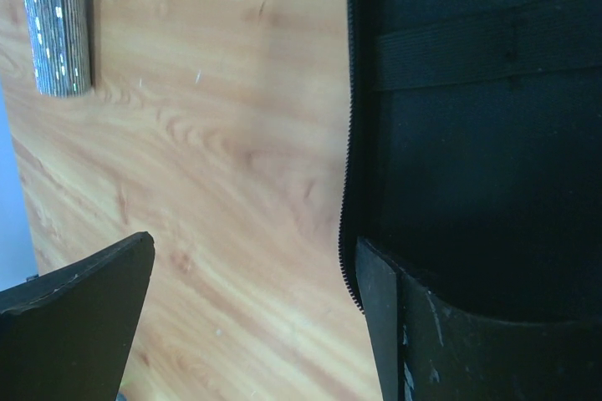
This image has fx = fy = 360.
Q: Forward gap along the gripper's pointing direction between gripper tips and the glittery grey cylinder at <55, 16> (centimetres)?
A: 17.1 cm
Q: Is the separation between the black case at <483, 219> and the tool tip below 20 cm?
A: yes
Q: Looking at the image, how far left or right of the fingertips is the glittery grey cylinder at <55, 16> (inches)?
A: 5.5 in to the left
